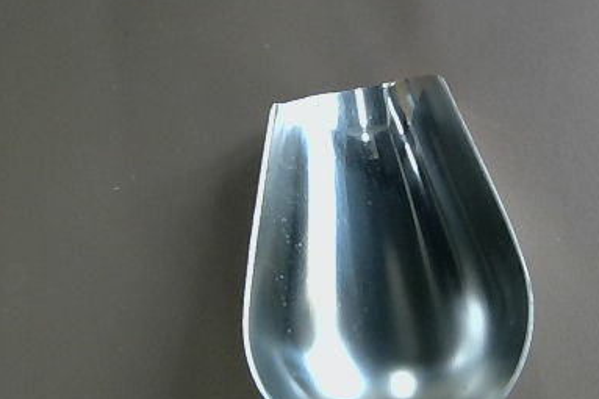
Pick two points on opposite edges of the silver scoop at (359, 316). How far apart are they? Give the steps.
True size ≈ 9.4 cm
Edge pixels: (244, 316), (530, 316)
Size in pixels = 530 - 244 = 286 px
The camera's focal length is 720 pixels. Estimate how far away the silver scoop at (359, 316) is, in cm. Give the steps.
Distance from the camera = focal length · true size / size in pixels = 720 · 9.4 / 286 = 23.7 cm
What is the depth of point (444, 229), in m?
0.259
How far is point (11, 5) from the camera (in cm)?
33.8
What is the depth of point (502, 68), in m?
0.299
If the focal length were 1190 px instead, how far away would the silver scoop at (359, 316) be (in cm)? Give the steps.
Distance from the camera = focal length · true size / size in pixels = 1190 · 9.4 / 286 = 39.1 cm
